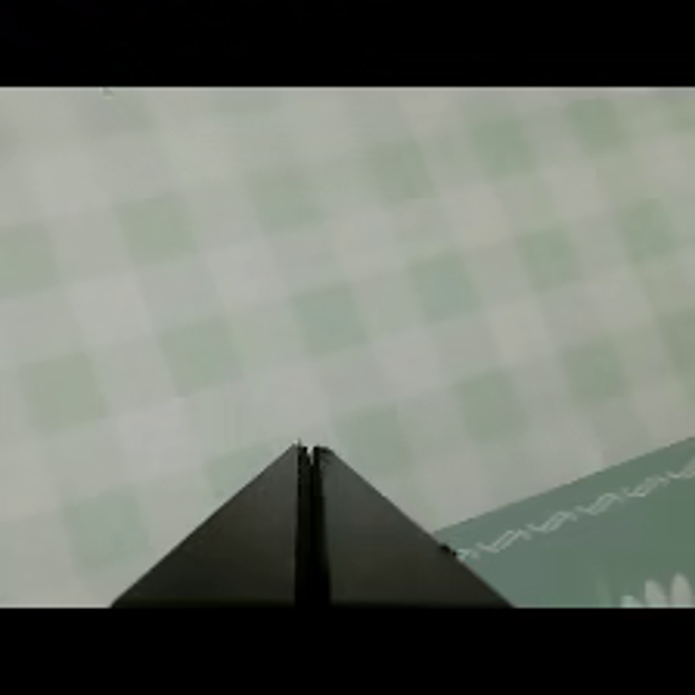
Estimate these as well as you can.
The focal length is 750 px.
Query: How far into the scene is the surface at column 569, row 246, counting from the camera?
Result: Around 48.4 cm.
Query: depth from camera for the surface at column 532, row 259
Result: The depth is 47.7 cm.
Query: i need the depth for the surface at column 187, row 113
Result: The surface at column 187, row 113 sits about 43.7 cm away.
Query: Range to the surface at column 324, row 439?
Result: Close to 42.7 cm.
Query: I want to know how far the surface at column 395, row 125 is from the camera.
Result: Maybe 46.7 cm.
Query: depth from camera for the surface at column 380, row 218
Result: Its depth is about 45.6 cm.
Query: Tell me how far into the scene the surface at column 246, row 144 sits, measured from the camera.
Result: 44.2 cm from the camera.
